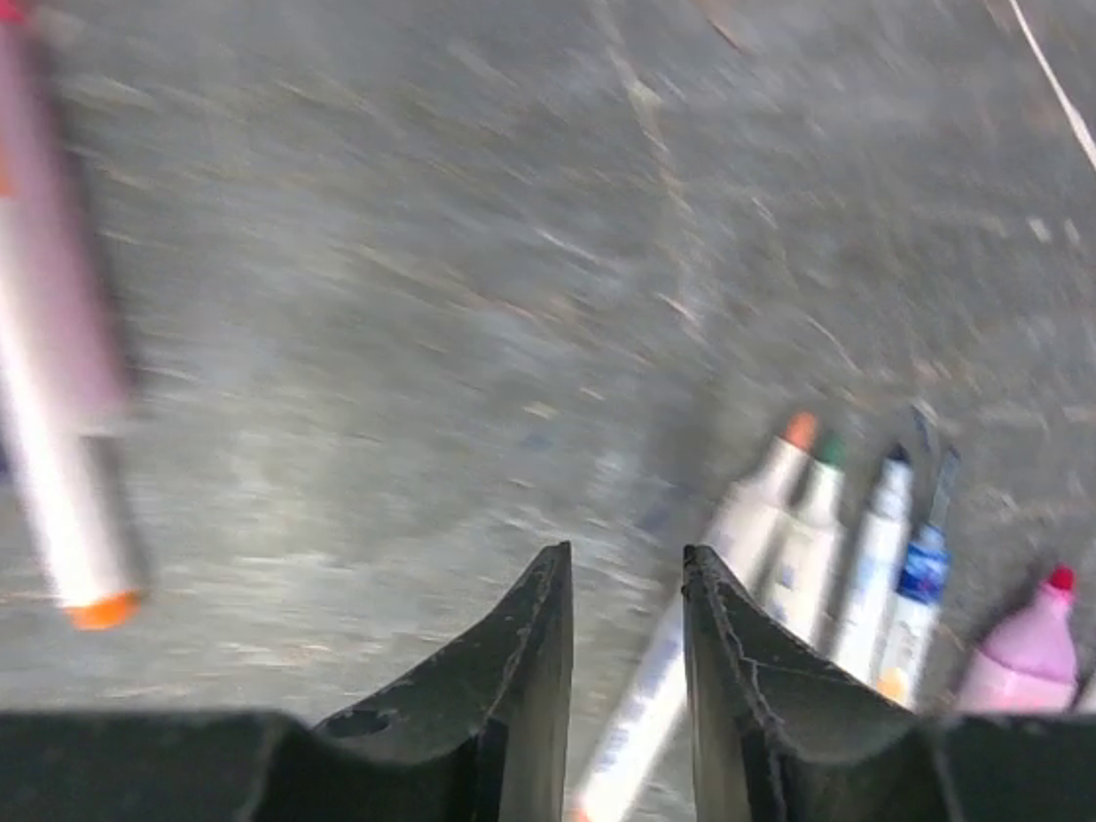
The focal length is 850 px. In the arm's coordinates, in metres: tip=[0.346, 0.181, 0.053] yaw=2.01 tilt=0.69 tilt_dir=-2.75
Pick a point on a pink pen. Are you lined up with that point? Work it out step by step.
Pink pen: pixel (1018, 678)
Going straight down, the gripper lands at: (622, 503)
Offset right in the picture ≈ 0.090 m
Offset up in the picture ≈ -0.039 m
Picture right, in the arm's axes = (cos(yaw), sin(yaw)) = (cos(2.01), sin(2.01)) = (-0.425, 0.905)
Picture up, in the arm's axes = (-sin(yaw), cos(yaw)) = (-0.905, -0.425)
Move = offset right · picture right + offset up · picture up = 0.090 · (-0.425, 0.905) + (-0.039) · (-0.905, -0.425) = (-0.003, 0.098) m
Target = tip + move = (0.346, 0.181) + (-0.003, 0.098) = (0.343, 0.279) m
Length of the move = √((-0.003)² + 0.098²) = 0.098 m
Lined up (within 0.02 m)? 0.098 ≥ 0.02, so no
